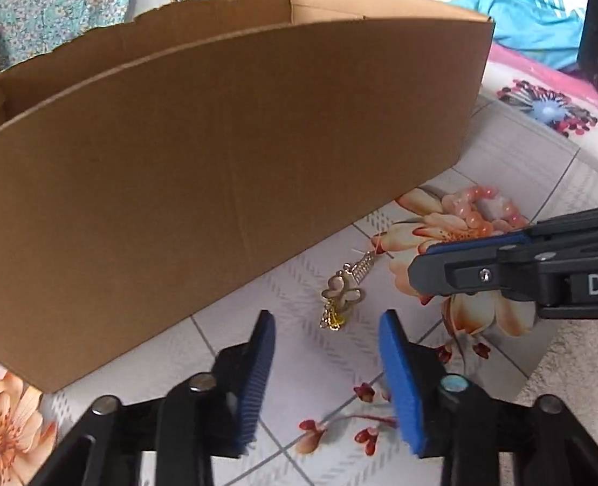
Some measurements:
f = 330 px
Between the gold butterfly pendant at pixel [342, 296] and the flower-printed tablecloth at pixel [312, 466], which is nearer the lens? the flower-printed tablecloth
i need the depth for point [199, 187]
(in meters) about 0.103 m
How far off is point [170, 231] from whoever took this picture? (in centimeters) about 10.7 cm
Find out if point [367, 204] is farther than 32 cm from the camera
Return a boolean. false
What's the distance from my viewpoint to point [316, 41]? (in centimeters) about 8.9 cm
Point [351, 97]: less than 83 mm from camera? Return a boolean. false
